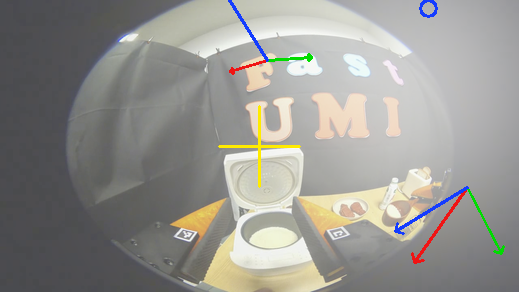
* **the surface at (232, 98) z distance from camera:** 38 inches
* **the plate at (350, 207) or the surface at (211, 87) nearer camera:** the plate at (350, 207)
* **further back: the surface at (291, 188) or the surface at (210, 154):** the surface at (210, 154)
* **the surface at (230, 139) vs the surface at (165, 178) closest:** the surface at (165, 178)
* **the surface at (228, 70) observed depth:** 36 inches
